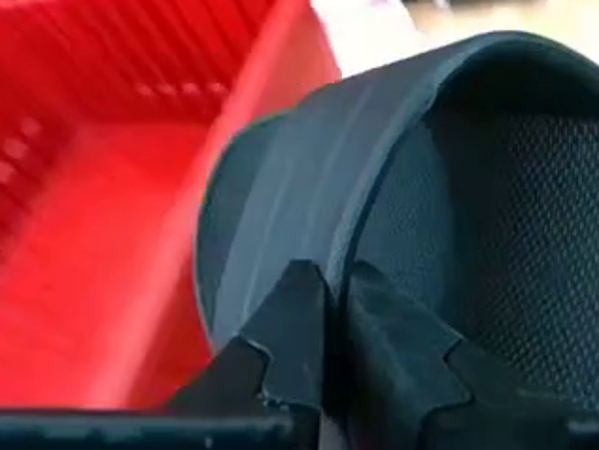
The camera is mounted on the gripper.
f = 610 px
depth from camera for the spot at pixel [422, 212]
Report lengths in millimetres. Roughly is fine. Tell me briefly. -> The depth is 154 mm.
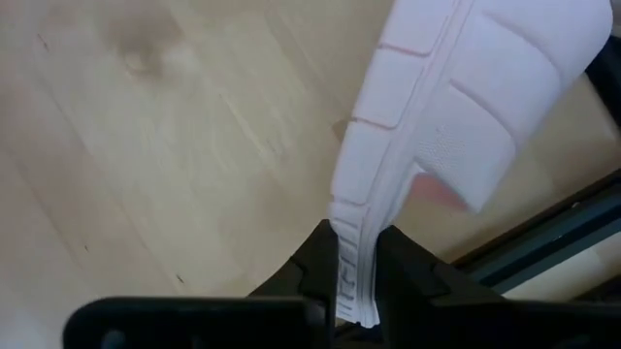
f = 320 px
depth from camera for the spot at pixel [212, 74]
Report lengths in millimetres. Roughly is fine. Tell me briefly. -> The depth is 194 mm.
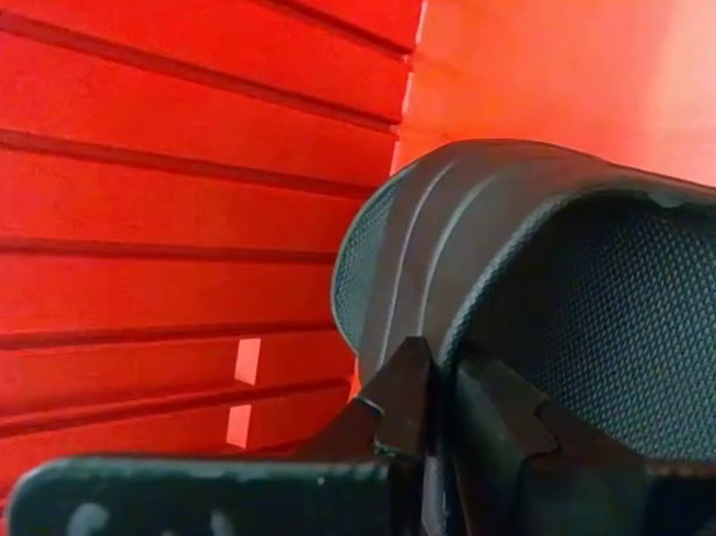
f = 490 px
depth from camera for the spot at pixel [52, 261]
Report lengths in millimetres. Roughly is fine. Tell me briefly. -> The depth is 164 mm.
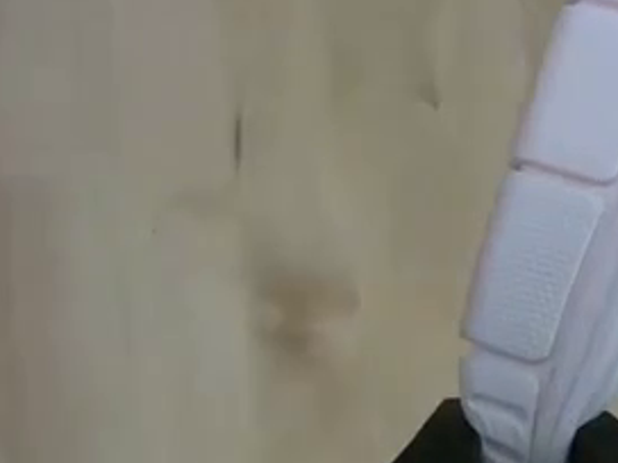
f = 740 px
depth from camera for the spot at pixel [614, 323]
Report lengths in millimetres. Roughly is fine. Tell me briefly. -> The depth is 85 mm.
